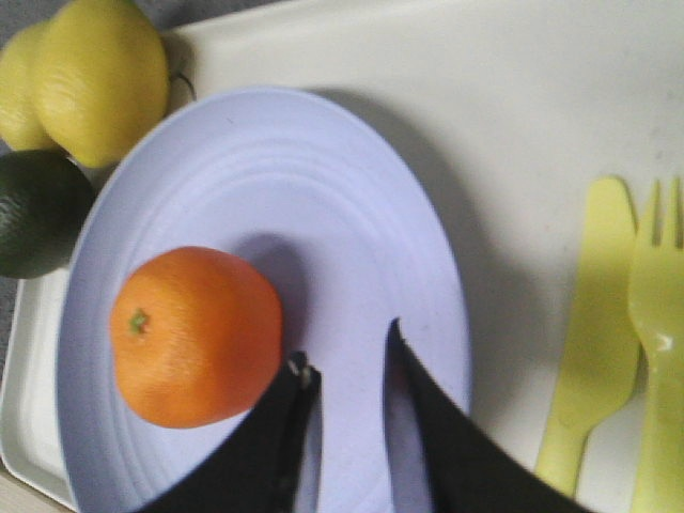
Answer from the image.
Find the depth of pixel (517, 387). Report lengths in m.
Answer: Approx. 0.179 meters.
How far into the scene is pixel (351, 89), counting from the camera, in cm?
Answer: Approx. 23.3 centimeters.
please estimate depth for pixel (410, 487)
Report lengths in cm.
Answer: Approx. 8.1 centimeters.
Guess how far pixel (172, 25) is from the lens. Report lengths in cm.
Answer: Approx. 30.8 centimeters.
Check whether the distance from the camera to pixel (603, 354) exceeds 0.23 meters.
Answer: No.
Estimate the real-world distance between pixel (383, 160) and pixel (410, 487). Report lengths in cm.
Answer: Approx. 14.5 centimeters.
